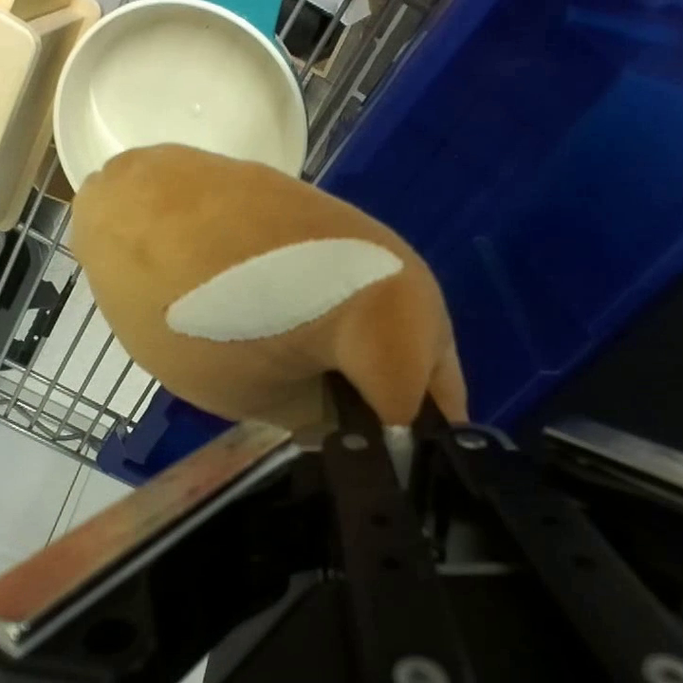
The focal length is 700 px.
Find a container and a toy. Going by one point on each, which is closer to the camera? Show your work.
Container: at (599, 218), depth ~ 33.6 cm
Toy: at (219, 213), depth ~ 15.0 cm
Compare the depths: 15.0 < 33.6
Closer: toy
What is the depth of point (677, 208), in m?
0.295
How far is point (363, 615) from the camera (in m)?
0.077
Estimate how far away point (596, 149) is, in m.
0.358
